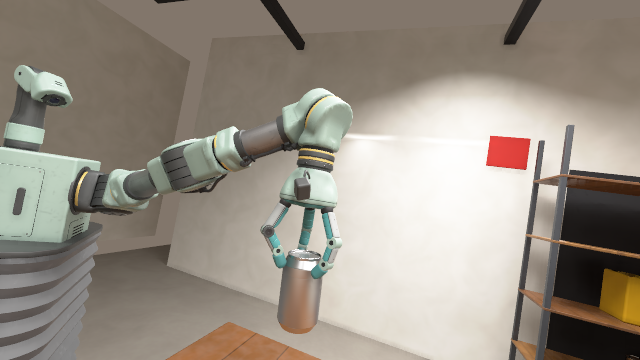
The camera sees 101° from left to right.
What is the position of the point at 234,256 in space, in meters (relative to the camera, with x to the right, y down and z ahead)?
(-1.108, 0.992, 3.451)

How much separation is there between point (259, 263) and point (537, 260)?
287.8 cm

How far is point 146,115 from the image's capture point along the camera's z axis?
4.79 m

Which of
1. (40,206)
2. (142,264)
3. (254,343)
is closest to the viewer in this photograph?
(40,206)

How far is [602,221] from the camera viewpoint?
2256 mm

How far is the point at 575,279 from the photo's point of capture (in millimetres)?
2277

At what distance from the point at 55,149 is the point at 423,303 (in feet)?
16.66

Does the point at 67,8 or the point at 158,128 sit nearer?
the point at 67,8

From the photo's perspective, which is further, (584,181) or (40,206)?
(584,181)

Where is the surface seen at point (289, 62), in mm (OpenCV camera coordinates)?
(-398, -1533, 3474)

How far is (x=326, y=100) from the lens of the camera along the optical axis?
0.40m

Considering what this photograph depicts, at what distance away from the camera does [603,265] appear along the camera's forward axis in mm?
2225

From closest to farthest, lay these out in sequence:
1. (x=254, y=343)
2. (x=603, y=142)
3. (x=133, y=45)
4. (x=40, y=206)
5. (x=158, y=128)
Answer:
(x=40, y=206), (x=254, y=343), (x=603, y=142), (x=133, y=45), (x=158, y=128)

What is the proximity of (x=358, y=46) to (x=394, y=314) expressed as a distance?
3.02 metres

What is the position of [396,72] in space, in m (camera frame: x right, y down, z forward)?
(0.859, -1.207, 2.988)

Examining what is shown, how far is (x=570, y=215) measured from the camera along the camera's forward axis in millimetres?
2332

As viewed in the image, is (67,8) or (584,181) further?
(67,8)

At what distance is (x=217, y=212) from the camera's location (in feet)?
11.85

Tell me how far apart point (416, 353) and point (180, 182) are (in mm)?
3002

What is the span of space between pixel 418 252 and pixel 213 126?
3.12m

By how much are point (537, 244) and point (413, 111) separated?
1.70 m

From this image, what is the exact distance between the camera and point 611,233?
7.314 feet

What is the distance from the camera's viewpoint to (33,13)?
329.1cm
